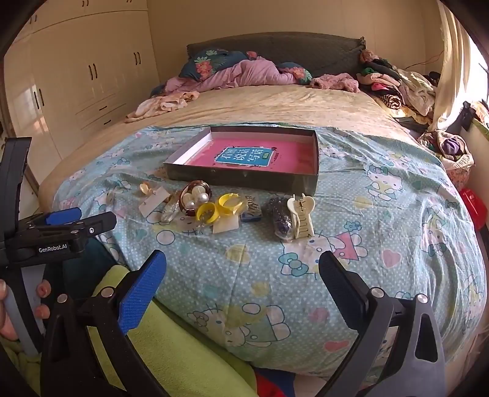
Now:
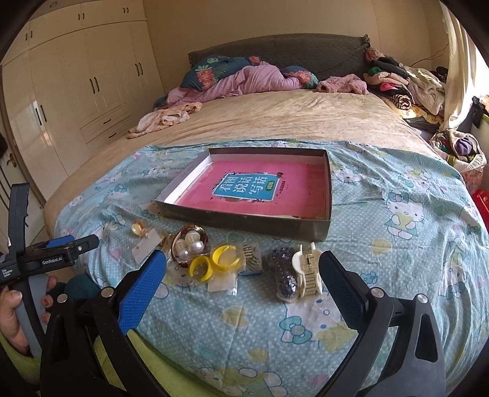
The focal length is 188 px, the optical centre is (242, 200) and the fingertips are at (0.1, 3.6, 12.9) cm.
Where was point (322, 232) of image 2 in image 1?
[311, 187]
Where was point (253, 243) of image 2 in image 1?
[253, 195]
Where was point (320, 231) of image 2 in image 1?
[309, 186]
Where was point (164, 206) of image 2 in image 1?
[170, 169]
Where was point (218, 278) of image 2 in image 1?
[223, 220]
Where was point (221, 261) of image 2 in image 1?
[226, 204]
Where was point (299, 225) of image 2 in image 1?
[292, 182]
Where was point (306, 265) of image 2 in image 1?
[299, 207]
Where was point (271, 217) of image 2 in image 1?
[269, 172]
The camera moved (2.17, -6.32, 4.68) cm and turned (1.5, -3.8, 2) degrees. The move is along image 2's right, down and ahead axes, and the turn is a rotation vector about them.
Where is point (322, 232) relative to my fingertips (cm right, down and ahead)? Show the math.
Match in image 1: (311, 187)
Lens distortion: too large to triangulate
Estimated depth: about 23.8 cm
Right of the camera: about 10.9 cm
Down from the camera: about 4.3 cm
Offset = (right, down, depth) - fingertips = (10.9, 4.3, 23.8) - (0.1, 3.6, 12.9) = (10.8, 0.7, 10.9) cm
Would closing now pinch that exact spot? no
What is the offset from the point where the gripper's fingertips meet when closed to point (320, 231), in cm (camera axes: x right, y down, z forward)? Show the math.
Match in image 1: (309, 186)
Lens distortion: too large to triangulate
Estimated depth: about 23.8 cm
Right of the camera: about 10.6 cm
Down from the camera: about 4.2 cm
Offset = (right, down, depth) - fingertips = (10.6, 4.2, 23.8) - (0.1, 3.6, 12.9) = (10.5, 0.6, 10.9) cm
Would closing now pinch that exact spot? no
